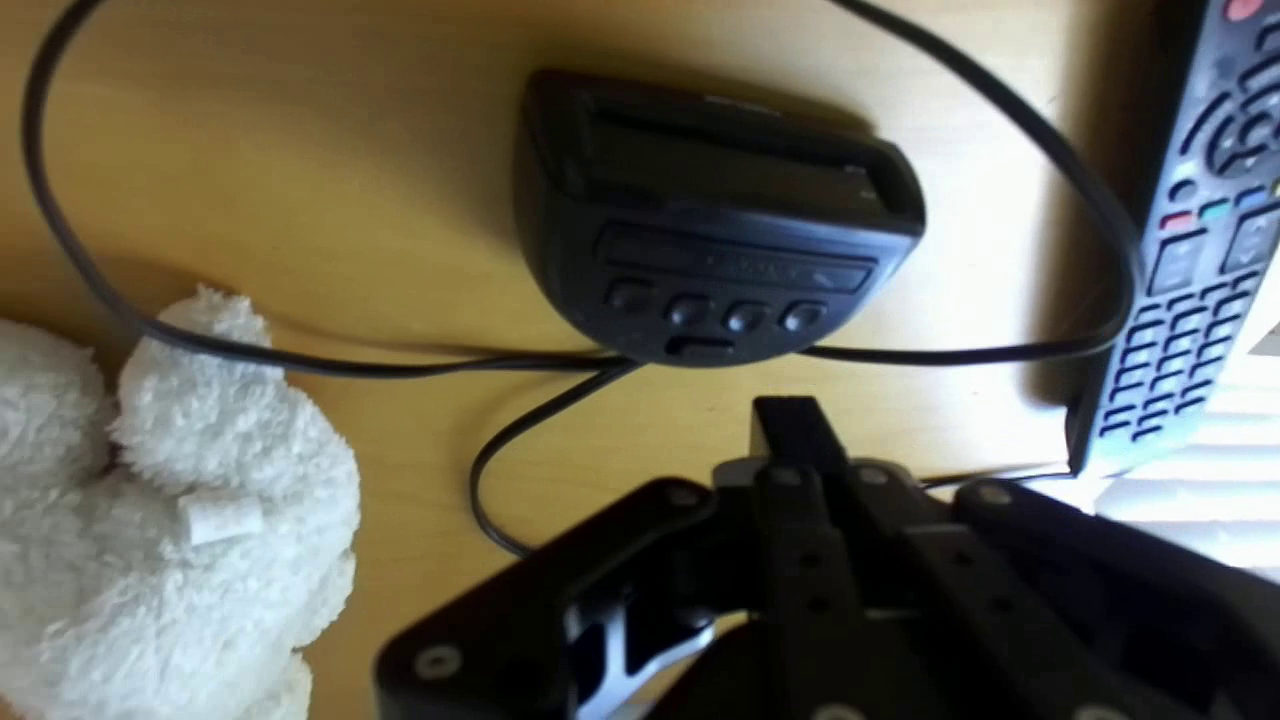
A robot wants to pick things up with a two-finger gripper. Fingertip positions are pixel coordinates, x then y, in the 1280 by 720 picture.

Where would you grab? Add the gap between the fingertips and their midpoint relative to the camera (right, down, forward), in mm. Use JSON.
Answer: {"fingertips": [[570, 335], [649, 10]], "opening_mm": 90, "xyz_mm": [-10, -40, 180]}

